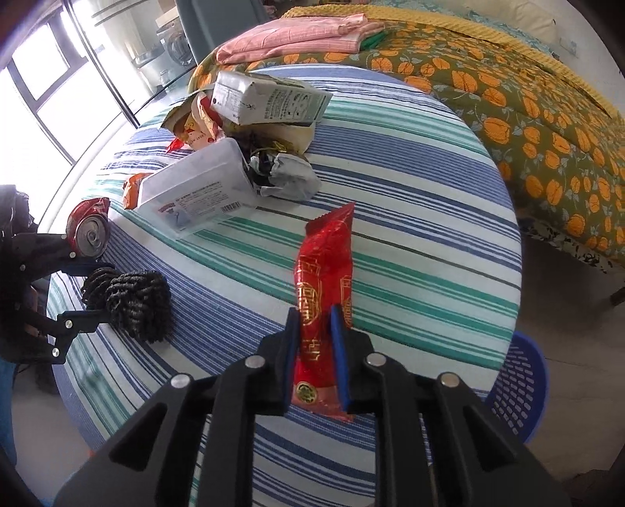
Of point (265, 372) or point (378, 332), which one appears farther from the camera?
point (378, 332)

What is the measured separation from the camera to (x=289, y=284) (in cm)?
16.1

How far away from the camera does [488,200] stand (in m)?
0.17

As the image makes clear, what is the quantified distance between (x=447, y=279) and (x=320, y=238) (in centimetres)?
9.2

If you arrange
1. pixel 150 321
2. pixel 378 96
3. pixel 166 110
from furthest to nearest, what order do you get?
1. pixel 166 110
2. pixel 378 96
3. pixel 150 321

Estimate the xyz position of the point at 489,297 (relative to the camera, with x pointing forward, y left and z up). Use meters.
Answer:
(0.133, -0.123, -0.028)

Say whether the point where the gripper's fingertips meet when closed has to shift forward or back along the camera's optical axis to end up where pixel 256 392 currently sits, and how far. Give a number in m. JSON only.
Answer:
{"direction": "back", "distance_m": 0.063}

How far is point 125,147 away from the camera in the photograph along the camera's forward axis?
1.123ft

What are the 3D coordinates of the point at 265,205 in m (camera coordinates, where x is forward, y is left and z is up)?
(0.196, 0.039, 0.044)

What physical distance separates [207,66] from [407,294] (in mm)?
675

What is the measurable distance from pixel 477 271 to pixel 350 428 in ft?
0.44

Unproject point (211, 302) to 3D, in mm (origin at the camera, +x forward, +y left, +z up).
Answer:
(164, 74, -33)

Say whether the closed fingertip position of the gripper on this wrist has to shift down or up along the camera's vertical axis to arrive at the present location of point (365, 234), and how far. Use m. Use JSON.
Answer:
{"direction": "up", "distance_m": 0.053}

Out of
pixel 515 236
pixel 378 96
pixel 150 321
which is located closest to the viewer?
pixel 150 321

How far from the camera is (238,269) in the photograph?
172 millimetres

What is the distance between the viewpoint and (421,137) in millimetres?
212

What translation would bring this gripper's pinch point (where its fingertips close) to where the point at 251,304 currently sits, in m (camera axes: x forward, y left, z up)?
(0.030, 0.043, 0.005)

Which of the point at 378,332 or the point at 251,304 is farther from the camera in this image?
the point at 251,304

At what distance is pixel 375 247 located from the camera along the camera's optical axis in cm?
16.4

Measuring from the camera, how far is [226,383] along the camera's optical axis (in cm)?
6.5

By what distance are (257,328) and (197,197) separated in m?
0.10

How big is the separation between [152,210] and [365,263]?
6.47 inches

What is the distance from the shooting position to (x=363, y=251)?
0.16 metres

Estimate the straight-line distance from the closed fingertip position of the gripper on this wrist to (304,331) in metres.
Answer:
0.02

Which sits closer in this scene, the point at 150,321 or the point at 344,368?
the point at 344,368

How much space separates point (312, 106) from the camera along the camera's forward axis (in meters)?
0.21

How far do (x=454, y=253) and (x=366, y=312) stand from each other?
0.257 feet
